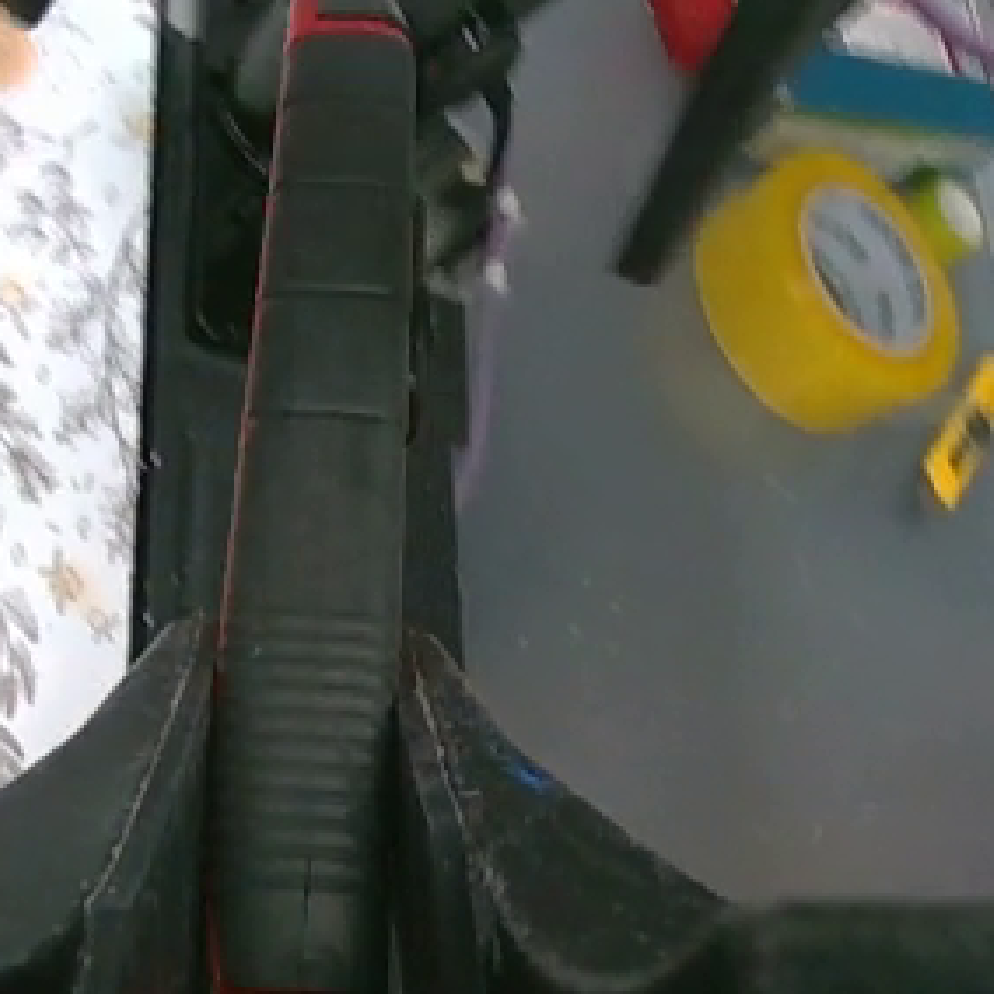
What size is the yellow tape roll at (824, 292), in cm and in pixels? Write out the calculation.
Physical span ~ 12.0 cm
Edge pixels: (760, 182), (890, 410)
Span in the image = sqrt((890 - 760)**2 + (410 - 182)**2) = 262 px
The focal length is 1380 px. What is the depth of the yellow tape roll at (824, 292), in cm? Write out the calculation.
Depth = focal length * physical span / span in the image = 1380 * 12.0 / 262 = 63.2 cm
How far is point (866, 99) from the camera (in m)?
0.671
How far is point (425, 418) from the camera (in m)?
0.508
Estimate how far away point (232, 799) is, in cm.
11.5
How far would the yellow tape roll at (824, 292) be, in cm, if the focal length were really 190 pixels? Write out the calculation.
Depth = focal length * physical span / span in the image = 190 * 12.0 / 262 = 8.7 cm
